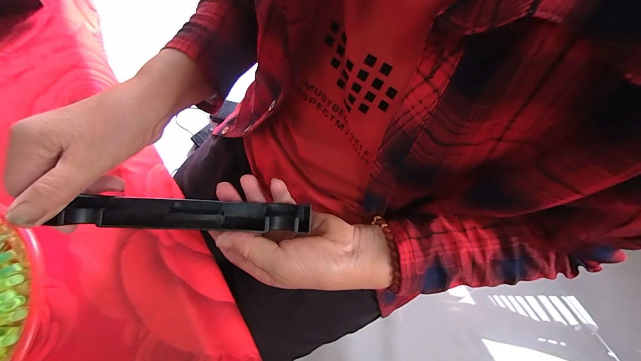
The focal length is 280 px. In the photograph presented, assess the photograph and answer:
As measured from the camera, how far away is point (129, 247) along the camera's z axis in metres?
0.31

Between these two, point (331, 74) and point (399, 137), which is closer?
point (399, 137)

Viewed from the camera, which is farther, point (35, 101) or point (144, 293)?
point (35, 101)

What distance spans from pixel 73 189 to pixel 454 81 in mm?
265

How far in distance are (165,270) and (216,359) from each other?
0.357ft

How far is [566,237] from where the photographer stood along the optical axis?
0.21 m

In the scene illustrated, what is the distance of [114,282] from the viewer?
0.30m

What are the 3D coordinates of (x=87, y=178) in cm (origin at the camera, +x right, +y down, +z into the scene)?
(-17.0, -0.1, 20.1)

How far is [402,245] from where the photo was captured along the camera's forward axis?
234 millimetres

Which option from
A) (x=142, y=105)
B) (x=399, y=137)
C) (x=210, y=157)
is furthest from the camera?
(x=210, y=157)

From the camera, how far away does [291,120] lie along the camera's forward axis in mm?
292

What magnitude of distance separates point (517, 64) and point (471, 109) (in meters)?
0.03

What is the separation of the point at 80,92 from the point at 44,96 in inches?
1.87

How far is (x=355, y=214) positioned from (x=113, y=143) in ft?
0.73

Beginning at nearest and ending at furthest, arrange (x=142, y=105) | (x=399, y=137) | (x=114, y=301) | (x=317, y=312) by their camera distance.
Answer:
(x=399, y=137) → (x=142, y=105) → (x=114, y=301) → (x=317, y=312)

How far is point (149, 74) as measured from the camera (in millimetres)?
235

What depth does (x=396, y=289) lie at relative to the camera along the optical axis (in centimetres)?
23.8

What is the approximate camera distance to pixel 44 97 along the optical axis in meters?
0.38

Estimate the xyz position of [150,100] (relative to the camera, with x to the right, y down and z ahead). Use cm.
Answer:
(-13.9, -6.5, 22.5)

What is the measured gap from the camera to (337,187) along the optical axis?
30.0 cm

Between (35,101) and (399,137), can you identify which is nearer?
(399,137)

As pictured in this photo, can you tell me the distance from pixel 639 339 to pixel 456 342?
24.66 inches

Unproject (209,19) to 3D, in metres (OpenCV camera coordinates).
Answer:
(-0.117, -0.170, 0.290)
